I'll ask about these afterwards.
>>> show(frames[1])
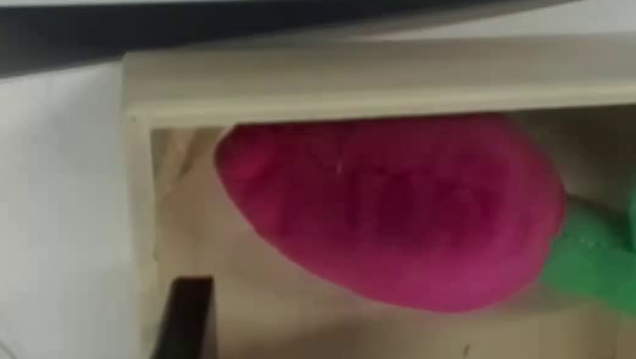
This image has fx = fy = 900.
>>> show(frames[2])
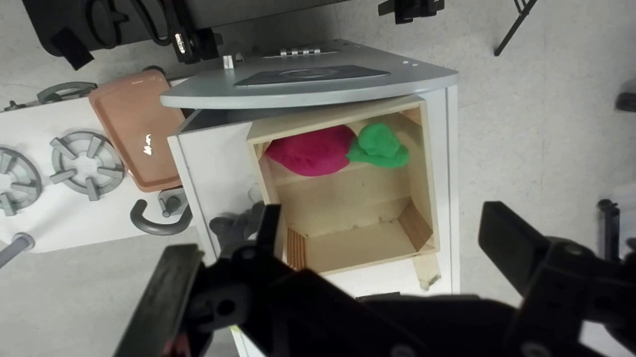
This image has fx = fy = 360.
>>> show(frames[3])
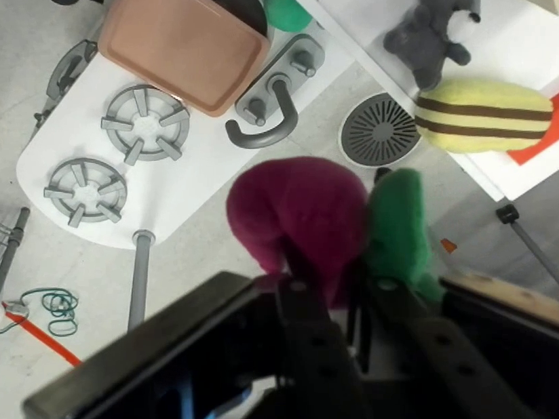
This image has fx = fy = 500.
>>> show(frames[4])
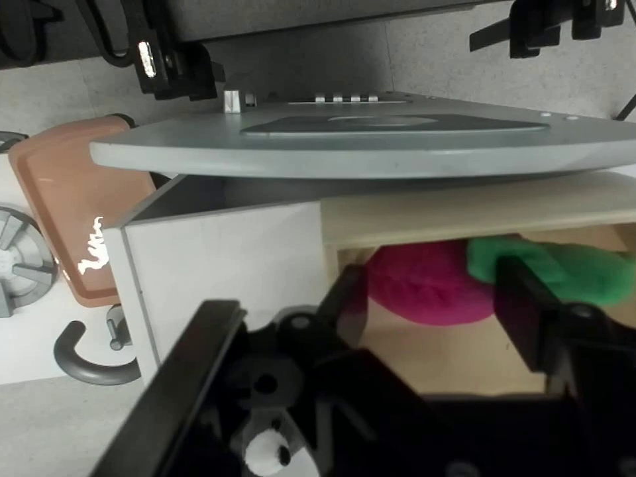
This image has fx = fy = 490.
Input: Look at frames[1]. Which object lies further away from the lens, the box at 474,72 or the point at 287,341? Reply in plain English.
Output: The point at 287,341 lies farther out.
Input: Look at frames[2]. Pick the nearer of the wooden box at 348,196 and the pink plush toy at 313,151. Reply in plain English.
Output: The pink plush toy is nearer the lens.
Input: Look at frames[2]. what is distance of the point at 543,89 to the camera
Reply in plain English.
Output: Looks like 1.115 m.
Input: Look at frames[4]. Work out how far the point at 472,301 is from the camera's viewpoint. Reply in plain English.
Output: The depth is 0.173 m.
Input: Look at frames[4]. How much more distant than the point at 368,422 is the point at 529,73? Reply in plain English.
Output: It's 0.856 m farther away.
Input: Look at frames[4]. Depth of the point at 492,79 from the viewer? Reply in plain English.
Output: Close to 0.953 m.
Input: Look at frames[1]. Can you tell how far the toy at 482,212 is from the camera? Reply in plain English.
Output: Depth: 0.171 m.
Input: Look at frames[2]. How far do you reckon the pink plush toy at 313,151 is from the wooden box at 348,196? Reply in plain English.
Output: Close to 0.090 m.
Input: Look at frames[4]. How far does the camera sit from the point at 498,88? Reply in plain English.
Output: Its depth is about 0.957 m.
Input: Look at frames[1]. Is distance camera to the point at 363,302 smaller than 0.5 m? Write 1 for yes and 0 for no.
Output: 1
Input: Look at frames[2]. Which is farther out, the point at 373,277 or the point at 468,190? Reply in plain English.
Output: I'd go with the point at 468,190.
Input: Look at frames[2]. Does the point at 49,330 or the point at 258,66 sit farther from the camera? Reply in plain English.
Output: The point at 49,330 is deeper.
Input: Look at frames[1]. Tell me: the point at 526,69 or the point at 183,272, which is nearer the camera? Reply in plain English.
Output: The point at 526,69, it seems.
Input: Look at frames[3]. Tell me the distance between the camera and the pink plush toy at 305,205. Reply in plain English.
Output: It's roughly 0.147 m from the lens.
